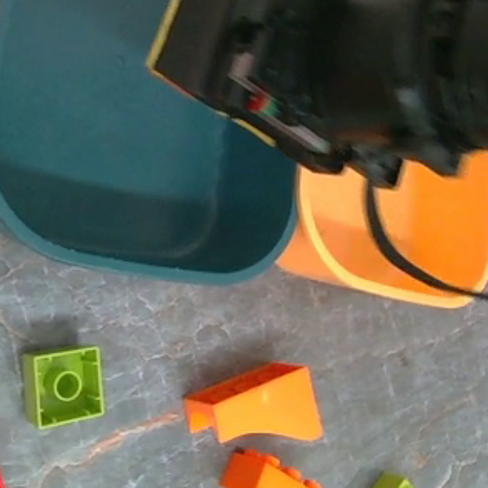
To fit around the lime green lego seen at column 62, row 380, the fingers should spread 3.5 cm.
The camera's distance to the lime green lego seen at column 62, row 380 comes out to 30.6 cm.
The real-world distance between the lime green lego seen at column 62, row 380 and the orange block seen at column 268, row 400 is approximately 11.0 cm.
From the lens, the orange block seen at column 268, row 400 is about 34.3 cm away.
